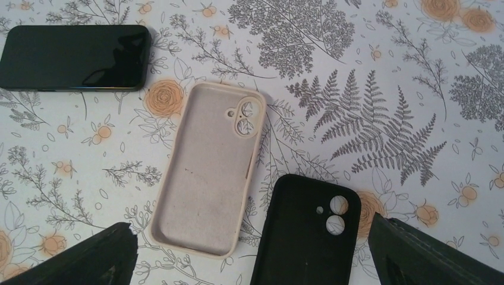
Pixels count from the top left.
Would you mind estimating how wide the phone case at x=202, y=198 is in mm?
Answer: 74
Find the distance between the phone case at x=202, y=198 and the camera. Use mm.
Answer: 228
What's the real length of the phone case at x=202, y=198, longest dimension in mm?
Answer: 155
